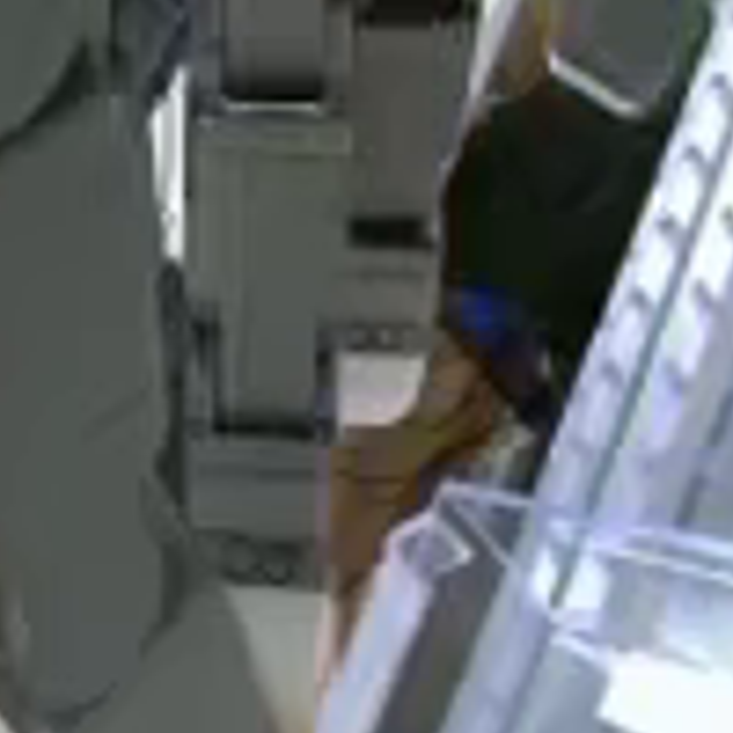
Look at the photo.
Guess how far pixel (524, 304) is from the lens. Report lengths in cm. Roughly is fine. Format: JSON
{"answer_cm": 104}
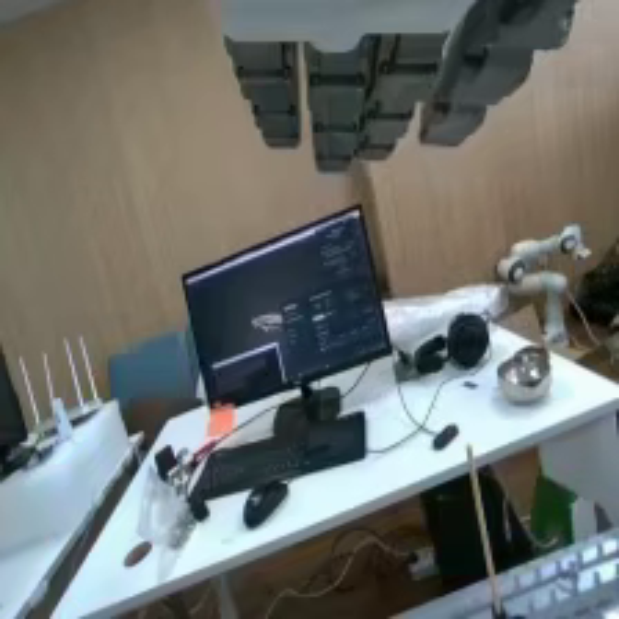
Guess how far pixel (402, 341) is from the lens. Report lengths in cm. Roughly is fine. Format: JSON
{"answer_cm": 113}
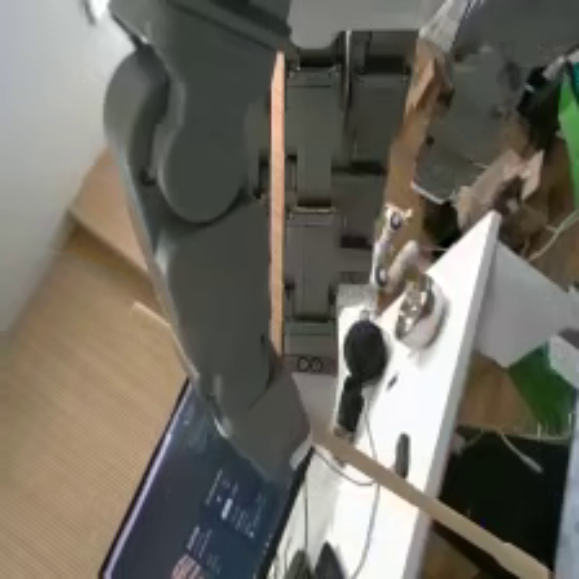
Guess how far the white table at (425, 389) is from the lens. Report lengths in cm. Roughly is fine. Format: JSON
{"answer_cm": 60}
